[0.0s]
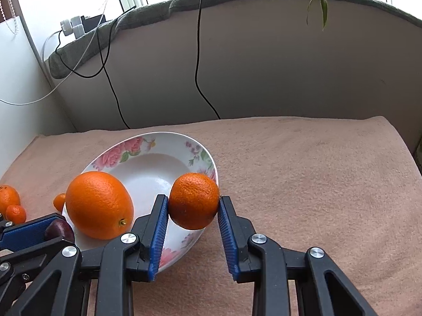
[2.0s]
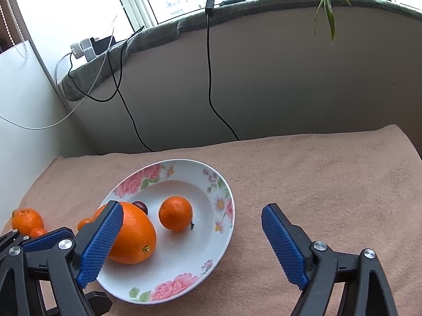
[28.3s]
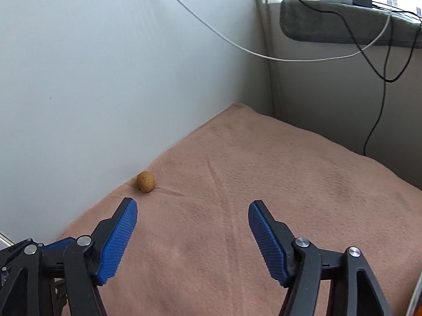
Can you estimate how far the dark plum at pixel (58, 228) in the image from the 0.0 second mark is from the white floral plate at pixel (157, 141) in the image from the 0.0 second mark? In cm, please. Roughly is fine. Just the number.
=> 16
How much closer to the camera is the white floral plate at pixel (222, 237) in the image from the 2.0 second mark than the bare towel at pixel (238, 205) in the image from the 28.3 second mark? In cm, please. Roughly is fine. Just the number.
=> 6
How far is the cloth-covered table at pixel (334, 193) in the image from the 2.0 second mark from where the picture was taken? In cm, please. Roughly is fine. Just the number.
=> 17
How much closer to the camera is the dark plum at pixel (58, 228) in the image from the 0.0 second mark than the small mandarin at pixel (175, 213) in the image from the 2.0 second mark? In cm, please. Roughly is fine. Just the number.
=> 9
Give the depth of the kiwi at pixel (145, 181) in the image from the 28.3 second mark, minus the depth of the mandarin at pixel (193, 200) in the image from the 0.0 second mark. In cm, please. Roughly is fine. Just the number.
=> 17
